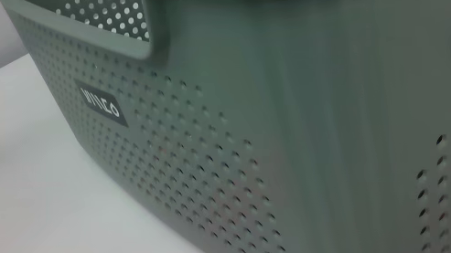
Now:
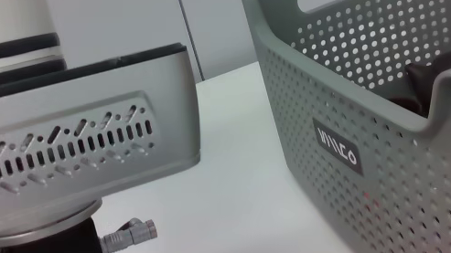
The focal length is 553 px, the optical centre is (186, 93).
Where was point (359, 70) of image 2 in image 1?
[135, 30]
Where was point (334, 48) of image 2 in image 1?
[104, 11]
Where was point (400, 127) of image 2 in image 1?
[134, 59]
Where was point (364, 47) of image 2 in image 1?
[135, 5]
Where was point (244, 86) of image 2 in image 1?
[31, 71]
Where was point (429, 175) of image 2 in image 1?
[176, 106]
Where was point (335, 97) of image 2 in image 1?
[81, 47]
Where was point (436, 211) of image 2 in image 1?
[192, 142]
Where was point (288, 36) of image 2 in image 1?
[50, 2]
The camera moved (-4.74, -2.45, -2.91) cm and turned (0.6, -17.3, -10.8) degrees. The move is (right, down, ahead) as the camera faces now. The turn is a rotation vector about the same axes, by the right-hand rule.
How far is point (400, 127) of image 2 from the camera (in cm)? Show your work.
Match in image 1: (134, 59)
Lens distortion: small
Corrected for the turn = (134, 59) rotated by (-0.6, 17.3, 10.8) degrees = (309, 71)
Parallax in x = 309 - 400 = -91 px
Pixels from centre = 309 - 186 = 123 px
Depth = (focal length × move right - pixels from centre × move ahead) / parallax = (553 × (-4.74) - 123 × (-2.91)) / (-91) = (-2621.22 - (-357.93)) / (-91) = -2263.29 / (-91) = 24.9 cm
